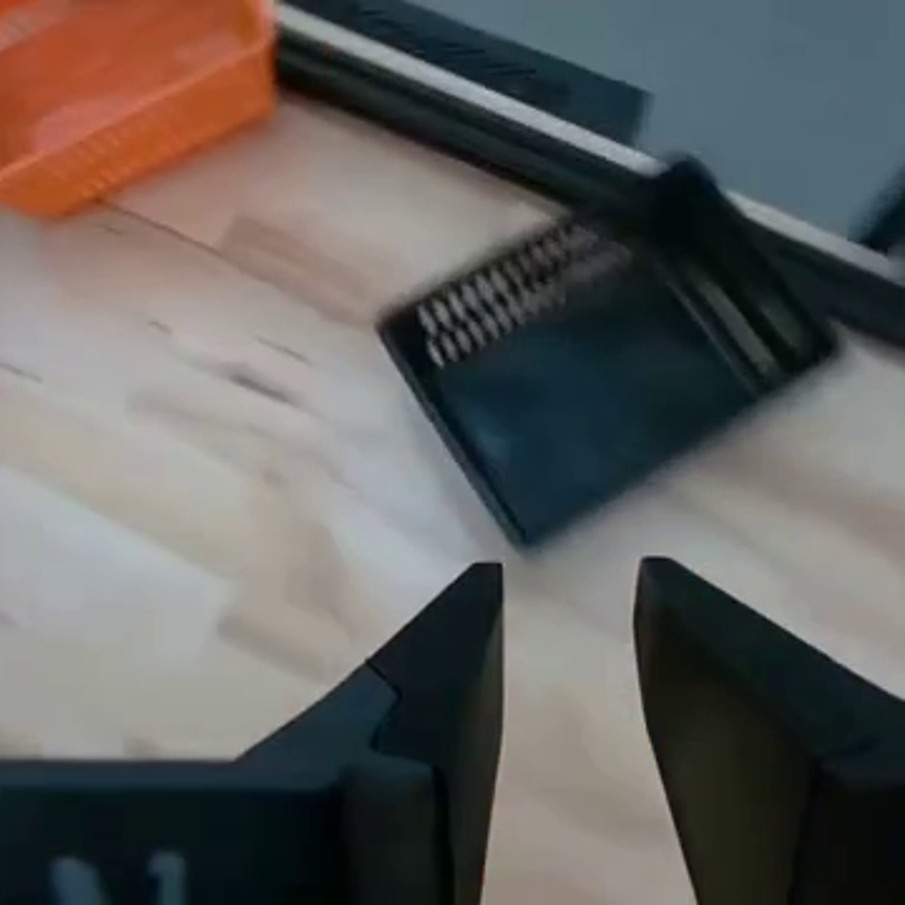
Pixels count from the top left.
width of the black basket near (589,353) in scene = 0.161 metres
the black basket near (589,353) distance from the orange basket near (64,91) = 0.292 metres
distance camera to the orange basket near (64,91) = 0.406 metres
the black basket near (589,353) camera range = 0.381 metres
